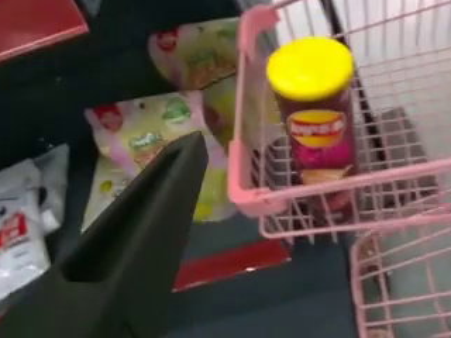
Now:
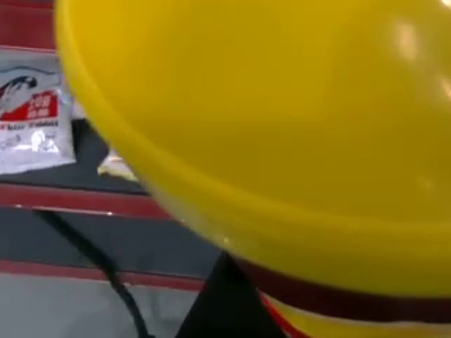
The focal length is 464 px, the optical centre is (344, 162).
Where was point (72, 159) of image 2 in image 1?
[48, 266]
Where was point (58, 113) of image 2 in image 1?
[28, 229]
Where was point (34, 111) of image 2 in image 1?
[6, 235]
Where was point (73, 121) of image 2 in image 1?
[46, 235]
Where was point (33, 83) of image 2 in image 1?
[3, 212]
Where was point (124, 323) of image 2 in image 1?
out of view
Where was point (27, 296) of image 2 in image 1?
out of view
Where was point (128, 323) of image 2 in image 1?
out of view
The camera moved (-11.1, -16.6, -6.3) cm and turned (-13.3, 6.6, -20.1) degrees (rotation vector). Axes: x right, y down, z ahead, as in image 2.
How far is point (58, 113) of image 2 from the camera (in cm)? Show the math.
Match in image 1: (28, 229)
Lens distortion: small
Corrected for the turn = (28, 229) rotated by (13.3, -6.6, 20.1) degrees = (-50, -12)
Parallax in y = -12 − 113 = -125 px
Pixels from centre = -12 − 162 = -174 px
Depth = (focal length × move down − pixels from centre × move ahead) / parallax = (464 × (-16.6) − (-174) × (-6.3)) / (-125) = (-7702.4 − 1096.2) / (-125) = -8798.6 / (-125) = 70.4 cm
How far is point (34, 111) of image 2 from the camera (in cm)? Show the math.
Match in image 1: (6, 235)
Lens distortion: small
Corrected for the turn = (6, 235) rotated by (13.3, -6.6, 20.1) degrees = (-77, -15)
Parallax in y = -15 − 111 = -126 px
Pixels from centre = -15 − 162 = -177 px
Depth = (focal length × move down − pixels from centre × move ahead) / parallax = (464 × (-16.6) − (-177) × (-6.3)) / (-126) = (-7702.4 − 1115.1) / (-126) = -8817.5 / (-126) = 70.0 cm
